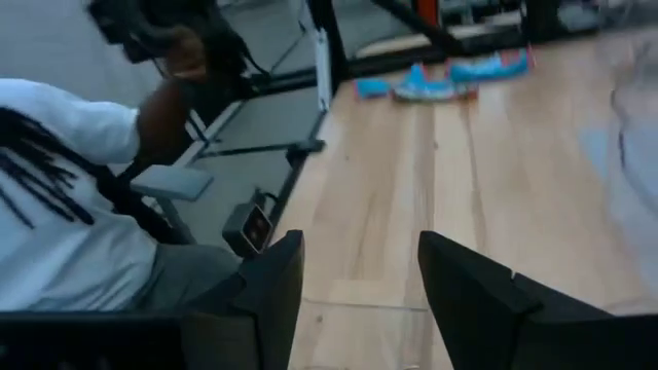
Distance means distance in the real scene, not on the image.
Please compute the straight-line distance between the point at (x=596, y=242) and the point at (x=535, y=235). 4.4 centimeters
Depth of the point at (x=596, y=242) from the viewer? 27.4 centimeters
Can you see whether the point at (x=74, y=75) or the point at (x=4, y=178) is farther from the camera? the point at (x=74, y=75)
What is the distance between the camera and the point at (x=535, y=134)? 39.1 centimeters
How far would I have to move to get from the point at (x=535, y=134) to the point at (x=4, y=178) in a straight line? 76.2 centimeters
